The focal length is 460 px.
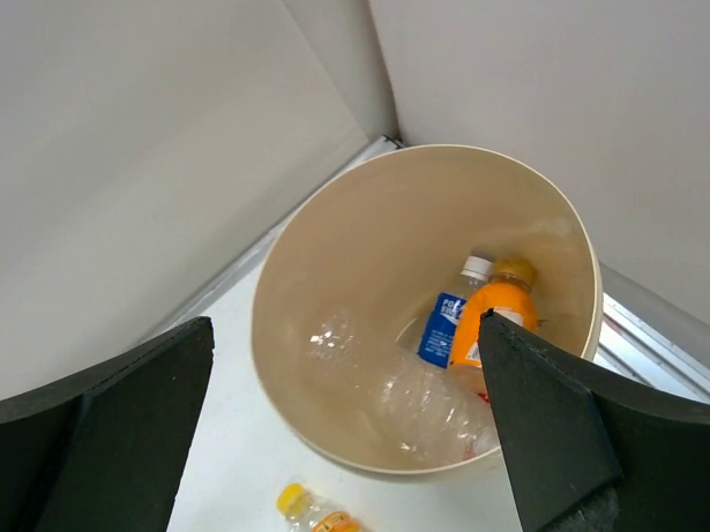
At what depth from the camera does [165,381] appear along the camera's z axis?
114 mm

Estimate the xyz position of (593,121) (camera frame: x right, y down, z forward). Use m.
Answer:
(0.203, -0.122, 0.381)

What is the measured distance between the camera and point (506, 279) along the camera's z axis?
404 millimetres

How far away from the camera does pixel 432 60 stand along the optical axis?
20.84 inches

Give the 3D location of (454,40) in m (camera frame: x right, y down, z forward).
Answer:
(0.104, -0.236, 0.473)

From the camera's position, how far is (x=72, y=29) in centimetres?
44.0

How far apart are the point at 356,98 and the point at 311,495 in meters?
0.527

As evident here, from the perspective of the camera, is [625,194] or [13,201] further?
[13,201]

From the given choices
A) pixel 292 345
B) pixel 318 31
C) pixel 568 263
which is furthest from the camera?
pixel 318 31

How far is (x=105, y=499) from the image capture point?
0.088 metres

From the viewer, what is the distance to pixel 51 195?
1.707 feet

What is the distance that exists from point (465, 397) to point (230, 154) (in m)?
0.435

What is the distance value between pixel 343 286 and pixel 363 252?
36mm

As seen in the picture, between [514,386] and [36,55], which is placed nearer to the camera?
[514,386]

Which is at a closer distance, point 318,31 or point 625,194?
point 625,194

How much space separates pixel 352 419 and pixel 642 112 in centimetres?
31.9

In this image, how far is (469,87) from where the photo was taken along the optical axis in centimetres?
50.2

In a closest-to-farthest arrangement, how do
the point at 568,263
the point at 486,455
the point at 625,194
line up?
the point at 486,455, the point at 568,263, the point at 625,194

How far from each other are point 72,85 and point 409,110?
42.1 cm

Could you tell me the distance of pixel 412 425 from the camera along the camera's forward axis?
14.63 inches

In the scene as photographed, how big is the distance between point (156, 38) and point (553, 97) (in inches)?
16.06

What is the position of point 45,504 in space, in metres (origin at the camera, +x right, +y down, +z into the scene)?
(-0.049, 0.037, 0.071)

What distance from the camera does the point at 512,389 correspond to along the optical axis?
0.115 metres
